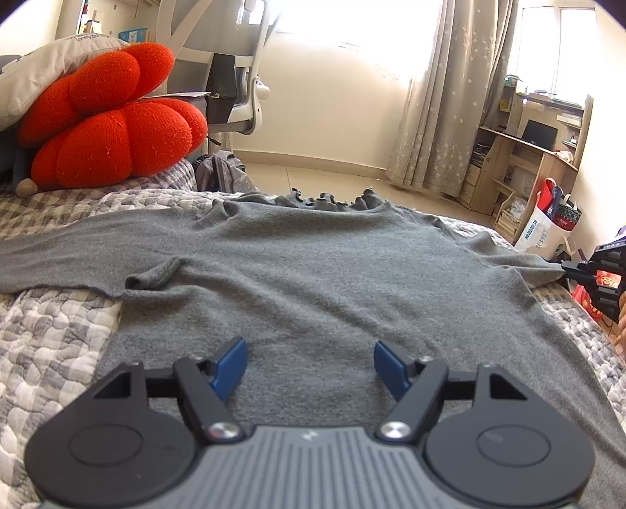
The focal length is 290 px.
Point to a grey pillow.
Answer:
(47, 63)

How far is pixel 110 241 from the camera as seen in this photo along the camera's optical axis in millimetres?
223

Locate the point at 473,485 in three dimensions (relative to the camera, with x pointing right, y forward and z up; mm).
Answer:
(32, 39, -41)

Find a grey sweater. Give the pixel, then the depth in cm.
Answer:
(313,274), 22.9 cm

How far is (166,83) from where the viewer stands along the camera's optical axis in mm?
707

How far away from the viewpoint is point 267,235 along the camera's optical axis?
0.887 ft

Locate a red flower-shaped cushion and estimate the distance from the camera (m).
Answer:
(114, 121), 0.323 m

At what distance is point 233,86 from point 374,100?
4.952ft

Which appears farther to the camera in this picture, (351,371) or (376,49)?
(376,49)

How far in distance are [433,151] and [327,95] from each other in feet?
3.007

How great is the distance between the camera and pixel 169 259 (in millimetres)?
205

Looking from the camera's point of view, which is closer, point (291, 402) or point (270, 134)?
point (291, 402)

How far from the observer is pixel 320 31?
1588mm

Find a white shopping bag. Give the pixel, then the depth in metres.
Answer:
(544,227), 1.303 metres

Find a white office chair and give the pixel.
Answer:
(239, 67)

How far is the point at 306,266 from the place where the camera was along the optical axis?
23.8cm

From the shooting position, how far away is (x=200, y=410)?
0.066 metres

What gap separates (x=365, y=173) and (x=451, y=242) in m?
2.066

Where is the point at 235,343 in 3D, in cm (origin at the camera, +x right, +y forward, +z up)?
(-3.4, 12.9, -3.1)

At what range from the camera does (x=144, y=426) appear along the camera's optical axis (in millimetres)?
54

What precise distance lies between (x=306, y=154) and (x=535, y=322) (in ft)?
7.136

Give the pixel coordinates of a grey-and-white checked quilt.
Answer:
[43, 345]

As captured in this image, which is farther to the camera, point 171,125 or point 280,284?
point 171,125
